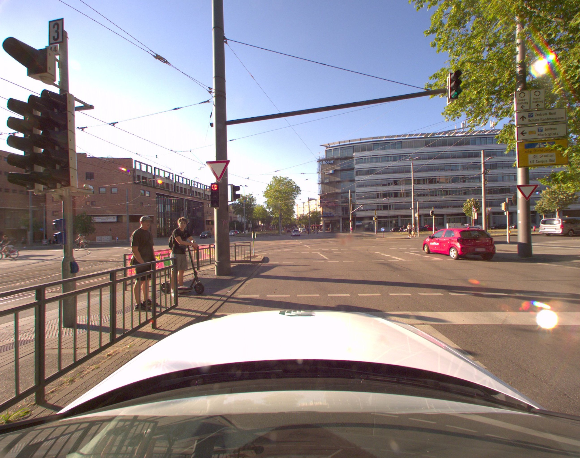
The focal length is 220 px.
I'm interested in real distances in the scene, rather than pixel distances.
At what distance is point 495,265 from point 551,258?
11.2 ft

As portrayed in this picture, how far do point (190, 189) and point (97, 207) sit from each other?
29.6m

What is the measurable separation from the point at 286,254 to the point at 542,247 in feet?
50.8

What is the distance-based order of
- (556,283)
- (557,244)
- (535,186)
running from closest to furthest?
1. (556,283)
2. (535,186)
3. (557,244)

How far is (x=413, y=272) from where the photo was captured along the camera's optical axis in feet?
24.2

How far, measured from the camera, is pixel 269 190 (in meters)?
71.1

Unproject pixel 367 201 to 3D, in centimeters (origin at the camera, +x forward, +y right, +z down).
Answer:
(5941, 2006, -705)

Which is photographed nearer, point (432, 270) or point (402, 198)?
point (432, 270)

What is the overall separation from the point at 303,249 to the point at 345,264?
7059mm

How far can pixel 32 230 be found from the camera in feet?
148

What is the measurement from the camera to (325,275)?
7095 millimetres

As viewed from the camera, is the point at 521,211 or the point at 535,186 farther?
the point at 521,211

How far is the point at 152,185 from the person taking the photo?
60527mm

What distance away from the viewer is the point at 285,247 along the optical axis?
63.2 feet

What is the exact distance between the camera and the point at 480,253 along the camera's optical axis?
9.59 metres

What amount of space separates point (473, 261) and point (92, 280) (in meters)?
15.1

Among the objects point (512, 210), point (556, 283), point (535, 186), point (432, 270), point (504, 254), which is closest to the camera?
point (556, 283)

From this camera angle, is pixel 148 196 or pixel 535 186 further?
pixel 148 196

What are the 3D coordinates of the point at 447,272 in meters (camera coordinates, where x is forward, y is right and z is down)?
(7.39, 5.21, 1.49)

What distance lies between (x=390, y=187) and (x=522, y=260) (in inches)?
2084

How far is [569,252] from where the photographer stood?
1054 centimetres

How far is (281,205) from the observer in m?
66.7

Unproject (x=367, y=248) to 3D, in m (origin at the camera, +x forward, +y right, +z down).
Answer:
(15.74, 5.35, 1.50)
